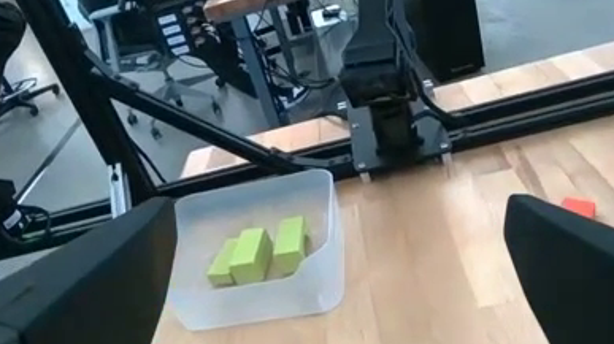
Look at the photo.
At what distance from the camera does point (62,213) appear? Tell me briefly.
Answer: It's roughly 78 centimeters from the lens.
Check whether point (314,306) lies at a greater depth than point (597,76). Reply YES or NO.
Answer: NO
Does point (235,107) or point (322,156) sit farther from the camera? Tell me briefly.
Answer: Point (235,107) is the more distant one.
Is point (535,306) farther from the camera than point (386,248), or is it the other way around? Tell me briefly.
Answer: Probably point (386,248).
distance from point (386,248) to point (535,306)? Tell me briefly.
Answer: About 47 centimeters, straight-line.
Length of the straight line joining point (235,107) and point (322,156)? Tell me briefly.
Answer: Approximately 204 centimeters.
